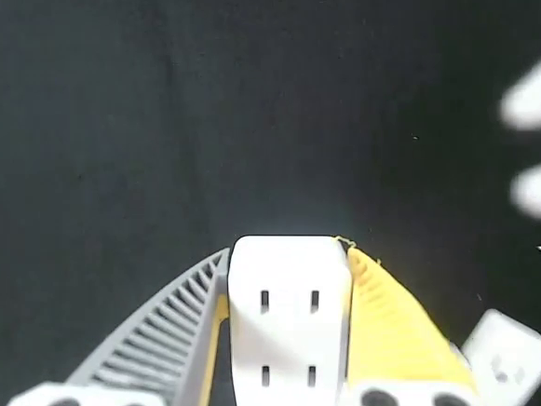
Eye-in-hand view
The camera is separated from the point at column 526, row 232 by 8 in.
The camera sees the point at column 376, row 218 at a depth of 9 in.
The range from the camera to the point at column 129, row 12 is 9 in.
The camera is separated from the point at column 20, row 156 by 10 in.
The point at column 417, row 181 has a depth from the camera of 9 in.
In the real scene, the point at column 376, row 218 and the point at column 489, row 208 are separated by 2 in, point to point.
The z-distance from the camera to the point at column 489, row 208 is 8 in.
